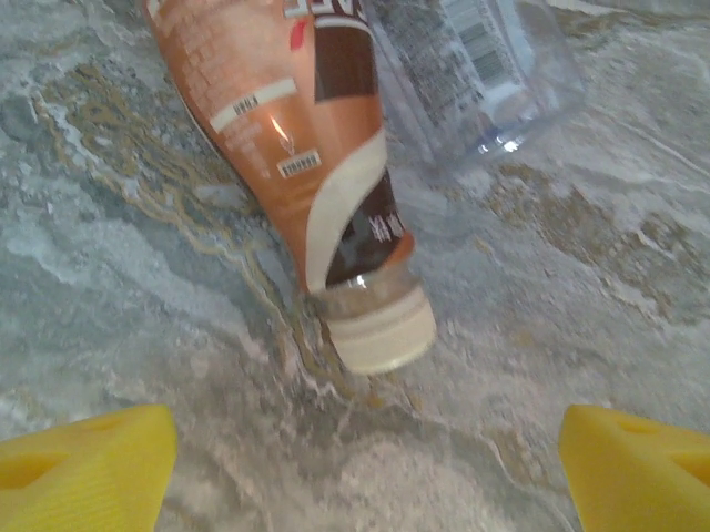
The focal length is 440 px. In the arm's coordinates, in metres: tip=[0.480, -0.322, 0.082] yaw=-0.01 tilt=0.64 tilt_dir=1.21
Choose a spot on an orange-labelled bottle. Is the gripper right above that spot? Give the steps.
Orange-labelled bottle: at (290, 145)
Where the gripper would land: (325, 394)
Gap right in the image ≈ -0.017 m
Gap up in the image ≈ 0.067 m
Image right, in the arm's axes = (cos(yaw), sin(yaw)) = (cos(-0.01), sin(-0.01)) = (1.000, -0.010)
Image up, in the arm's axes = (-sin(yaw), cos(yaw)) = (0.010, 1.000)
Move = gap right × image right + gap up × image up = -0.017 × (1.000, -0.010) + 0.067 × (0.010, 1.000) = (-0.016, 0.067) m
Goal = tip + move = (0.480, -0.322) + (-0.016, 0.067) = (0.464, -0.255) m
Distance to move = √((-0.016)² + 0.067²) = 0.069 m
Lined up (within 0.02 m)? 0.069 ≥ 0.02, so no
